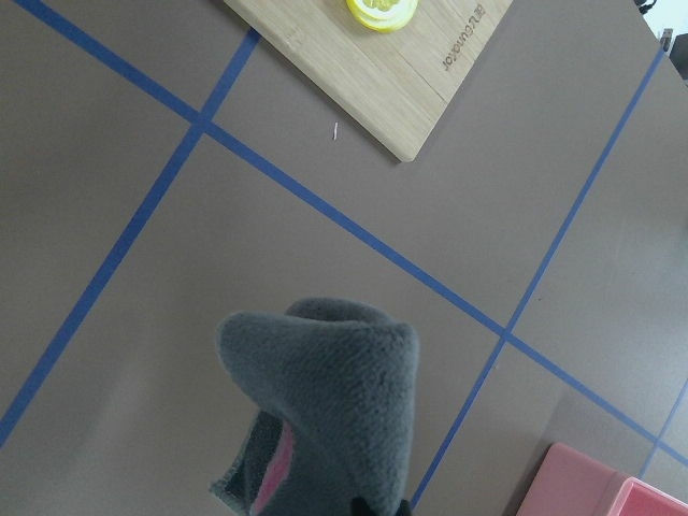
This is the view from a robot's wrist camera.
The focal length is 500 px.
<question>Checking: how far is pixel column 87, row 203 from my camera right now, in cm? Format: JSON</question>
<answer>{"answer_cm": 35.1}</answer>
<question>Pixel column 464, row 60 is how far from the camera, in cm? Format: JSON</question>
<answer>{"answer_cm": 46.0}</answer>
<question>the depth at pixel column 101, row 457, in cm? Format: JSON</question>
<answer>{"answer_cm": 38.5}</answer>
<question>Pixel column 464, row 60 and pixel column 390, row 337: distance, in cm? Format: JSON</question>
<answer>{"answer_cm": 38.8}</answer>
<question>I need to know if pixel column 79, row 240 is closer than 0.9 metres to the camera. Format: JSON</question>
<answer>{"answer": true}</answer>
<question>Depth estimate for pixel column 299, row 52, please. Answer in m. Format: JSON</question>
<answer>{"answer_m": 0.388}</answer>
